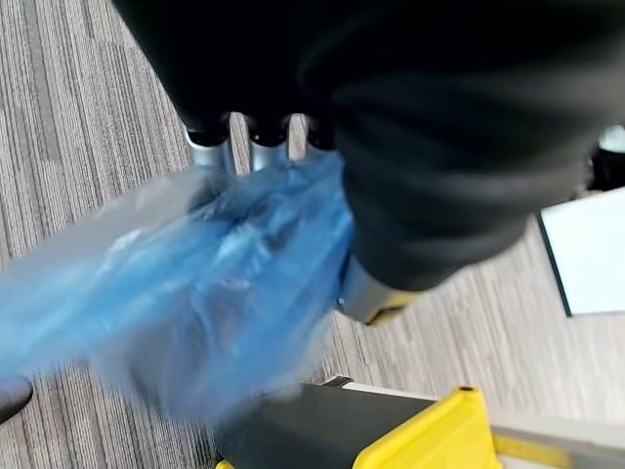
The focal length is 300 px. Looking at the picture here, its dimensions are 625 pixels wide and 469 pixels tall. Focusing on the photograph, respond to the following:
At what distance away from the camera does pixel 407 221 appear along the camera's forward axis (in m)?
0.076

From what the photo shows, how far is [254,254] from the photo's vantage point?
0.110 meters

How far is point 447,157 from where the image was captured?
0.198 feet

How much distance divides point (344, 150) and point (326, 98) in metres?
0.013

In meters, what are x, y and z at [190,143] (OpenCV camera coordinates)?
(-0.053, -0.045, 0.126)

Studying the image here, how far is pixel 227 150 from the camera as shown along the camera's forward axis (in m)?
0.128

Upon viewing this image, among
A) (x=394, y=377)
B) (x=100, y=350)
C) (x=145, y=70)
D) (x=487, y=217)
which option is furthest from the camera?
(x=394, y=377)

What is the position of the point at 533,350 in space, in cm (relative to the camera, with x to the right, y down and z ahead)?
(105.9, 48.5, 152.5)

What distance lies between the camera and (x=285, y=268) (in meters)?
0.108

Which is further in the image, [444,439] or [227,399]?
[444,439]

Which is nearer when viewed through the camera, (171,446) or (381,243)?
(381,243)

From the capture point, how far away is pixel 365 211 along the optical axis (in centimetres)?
8.2

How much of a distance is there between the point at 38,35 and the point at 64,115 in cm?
15.3

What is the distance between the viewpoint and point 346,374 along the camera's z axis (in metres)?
0.817

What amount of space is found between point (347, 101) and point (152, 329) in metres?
0.096

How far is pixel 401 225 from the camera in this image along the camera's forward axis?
7.8 centimetres

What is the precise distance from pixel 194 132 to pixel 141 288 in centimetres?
6.1
